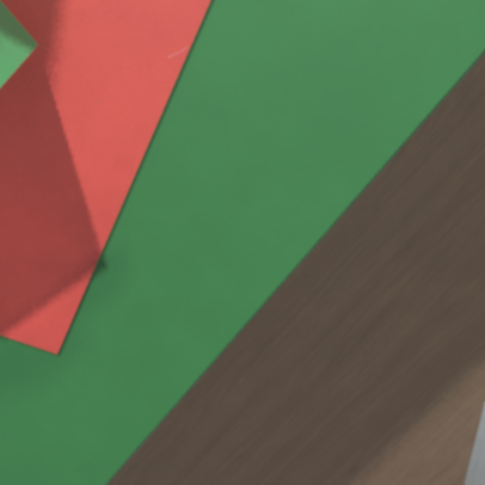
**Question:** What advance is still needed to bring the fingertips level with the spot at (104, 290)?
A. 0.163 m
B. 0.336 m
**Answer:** A. 0.163 m

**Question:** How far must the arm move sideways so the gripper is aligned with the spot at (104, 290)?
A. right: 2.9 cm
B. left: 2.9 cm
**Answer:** B. left: 2.9 cm

